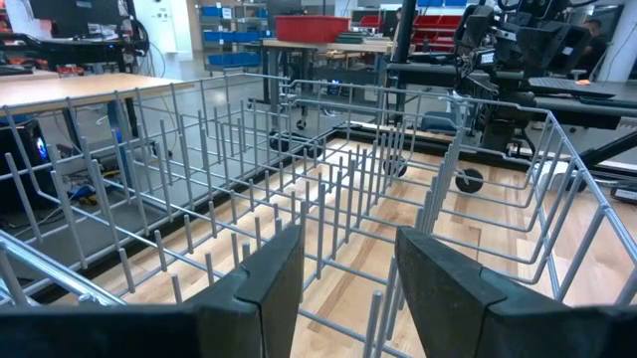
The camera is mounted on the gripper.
If I'm looking through this camera, how far away is the spot at pixel [326, 224]? Use m. Leave out the unit.

0.429

The spot at pixel [164, 25] closer than 2 metres to the lens?

no

Is the spot at pixel [566, 39] at a shallower depth than the spot at pixel [406, 250]?

no

Distance between the spot at pixel [326, 224] and the spot at pixel [566, 39] please
Use m. Leave out the unit.

0.418

depth of the spot at pixel [5, 194]
Use m. Leave out the unit.

1.847

Tell me the distance from the viewpoint to the spot at pixel [381, 273]. Use m. Leave out the unit.

0.348

What is the direct line distance between the spot at pixel [164, 25] and the spot at pixel [445, 301]? Use m. Leave out the unit.

5.524

